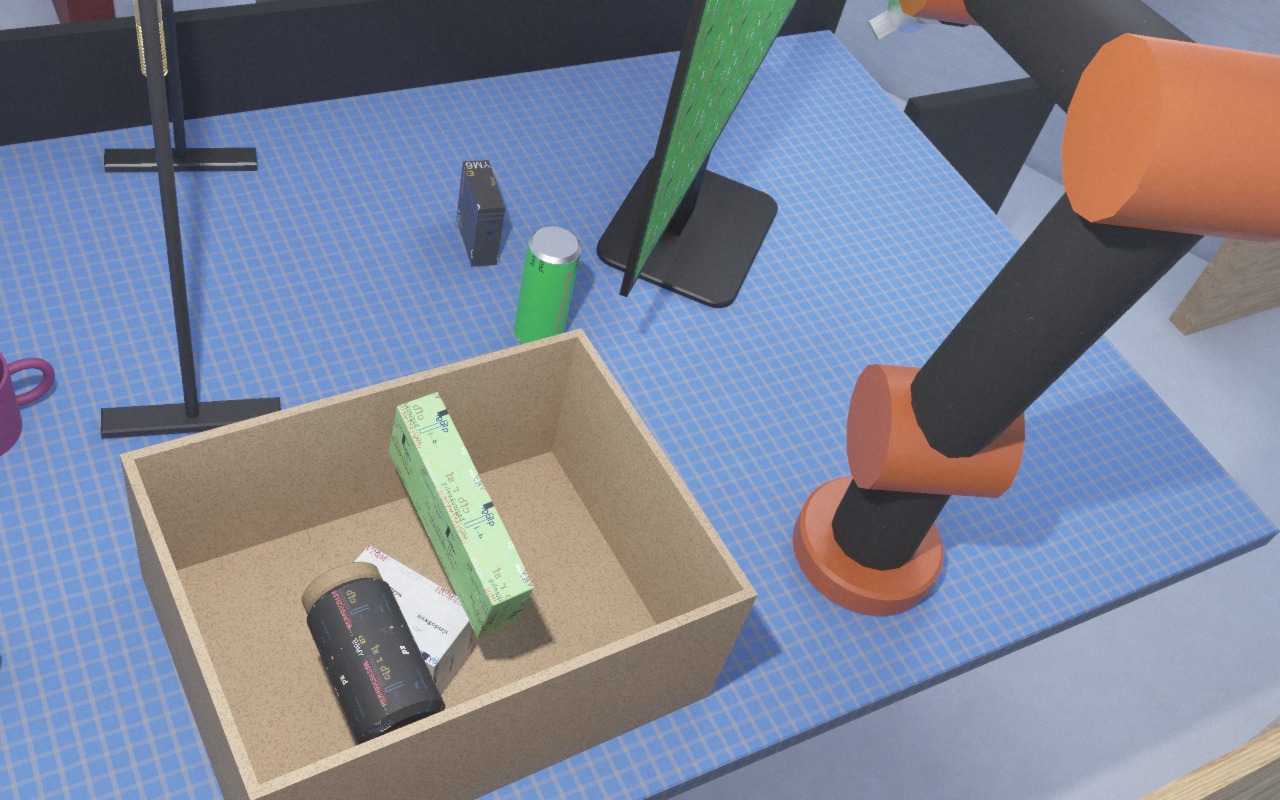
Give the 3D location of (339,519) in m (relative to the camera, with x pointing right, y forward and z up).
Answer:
(-0.274, 1.174, -0.109)

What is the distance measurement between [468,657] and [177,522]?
0.876 ft

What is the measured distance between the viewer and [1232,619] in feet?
8.136

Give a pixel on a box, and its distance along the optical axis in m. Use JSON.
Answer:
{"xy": [480, 213], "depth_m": 1.362}

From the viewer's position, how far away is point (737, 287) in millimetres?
1466

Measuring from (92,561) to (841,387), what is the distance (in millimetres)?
769

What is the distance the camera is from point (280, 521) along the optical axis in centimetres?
113.1

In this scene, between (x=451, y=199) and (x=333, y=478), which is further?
(x=451, y=199)

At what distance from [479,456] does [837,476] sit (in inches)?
14.67

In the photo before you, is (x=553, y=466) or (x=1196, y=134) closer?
(x=1196, y=134)

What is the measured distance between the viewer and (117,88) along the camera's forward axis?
1415 mm

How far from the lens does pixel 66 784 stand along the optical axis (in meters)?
0.979

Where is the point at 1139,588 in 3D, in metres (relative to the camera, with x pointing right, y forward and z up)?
(0.507, 1.306, -0.191)

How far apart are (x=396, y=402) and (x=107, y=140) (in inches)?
23.68

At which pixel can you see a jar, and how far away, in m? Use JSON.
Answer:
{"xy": [369, 651], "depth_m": 0.944}

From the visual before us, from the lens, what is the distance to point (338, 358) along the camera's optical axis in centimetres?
130.0

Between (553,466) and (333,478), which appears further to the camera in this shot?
(553,466)

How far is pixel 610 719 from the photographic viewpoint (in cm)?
105.0

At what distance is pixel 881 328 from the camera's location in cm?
148.3
